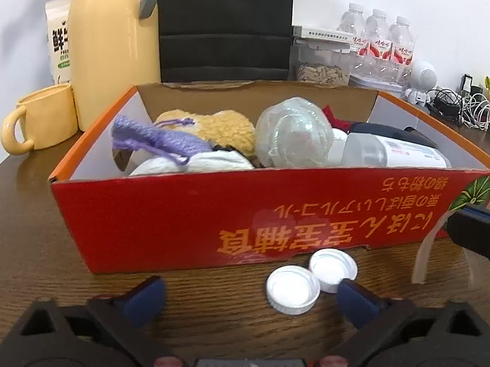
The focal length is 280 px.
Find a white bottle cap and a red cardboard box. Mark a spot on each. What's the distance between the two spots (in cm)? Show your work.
White bottle cap: at (292, 289), depth ≈ 15.4 cm
Red cardboard box: at (214, 219), depth ≈ 14.5 cm
Difference in the image plane ≈ 5.8 cm
Depth difference = 15.4 − 14.5 = 0.9 cm
Straight-line distance = √(difference in the image plane² + depth difference²) = √(5.8² + 0.9²) = 5.9 cm
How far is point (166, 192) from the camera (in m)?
0.13
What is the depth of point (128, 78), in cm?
32.3
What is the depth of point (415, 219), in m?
0.18
